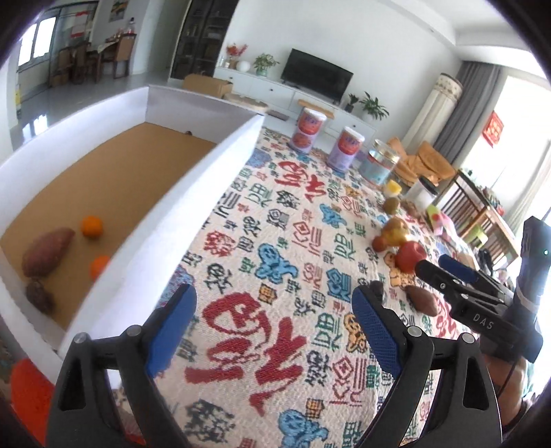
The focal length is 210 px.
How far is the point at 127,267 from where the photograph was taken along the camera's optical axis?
0.372 ft

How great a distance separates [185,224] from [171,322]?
146mm

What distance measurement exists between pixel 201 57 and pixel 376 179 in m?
3.197

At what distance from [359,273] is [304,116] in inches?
16.11

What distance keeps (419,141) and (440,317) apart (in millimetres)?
2753

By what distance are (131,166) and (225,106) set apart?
22.3 centimetres

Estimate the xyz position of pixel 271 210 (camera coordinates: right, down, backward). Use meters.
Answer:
(-0.002, -0.030, -0.354)

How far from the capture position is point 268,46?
211.6cm

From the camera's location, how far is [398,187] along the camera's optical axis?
555mm

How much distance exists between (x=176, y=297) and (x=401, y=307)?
356 millimetres

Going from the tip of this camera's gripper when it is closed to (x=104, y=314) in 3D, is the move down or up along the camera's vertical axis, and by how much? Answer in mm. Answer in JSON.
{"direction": "down", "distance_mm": 18}

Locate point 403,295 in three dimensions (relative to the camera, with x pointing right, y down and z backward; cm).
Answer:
(24.0, 12.3, -32.2)

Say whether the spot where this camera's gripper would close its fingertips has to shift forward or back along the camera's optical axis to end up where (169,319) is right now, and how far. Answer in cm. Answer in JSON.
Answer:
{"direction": "back", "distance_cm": 5.6}

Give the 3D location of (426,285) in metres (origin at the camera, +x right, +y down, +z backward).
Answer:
(0.333, 0.124, -0.359)

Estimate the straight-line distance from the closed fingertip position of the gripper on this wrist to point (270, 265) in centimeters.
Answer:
14.8

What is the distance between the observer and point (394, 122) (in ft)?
7.786

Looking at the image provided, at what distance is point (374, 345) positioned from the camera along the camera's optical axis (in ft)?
0.249

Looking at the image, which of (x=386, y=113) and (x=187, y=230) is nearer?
(x=187, y=230)

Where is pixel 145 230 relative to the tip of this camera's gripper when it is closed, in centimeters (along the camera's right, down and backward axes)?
(-9.3, -3.3, -0.5)

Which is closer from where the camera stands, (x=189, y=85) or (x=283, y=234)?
(x=283, y=234)

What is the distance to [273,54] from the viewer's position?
7.171ft

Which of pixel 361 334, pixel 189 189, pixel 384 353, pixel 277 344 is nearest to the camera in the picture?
pixel 384 353

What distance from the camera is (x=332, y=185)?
0.496 metres

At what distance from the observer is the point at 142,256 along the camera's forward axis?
131 mm

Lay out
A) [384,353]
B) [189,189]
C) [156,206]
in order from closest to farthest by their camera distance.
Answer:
[384,353], [156,206], [189,189]

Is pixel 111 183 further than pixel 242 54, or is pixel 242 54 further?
pixel 242 54

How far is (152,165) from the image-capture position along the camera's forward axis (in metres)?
0.328
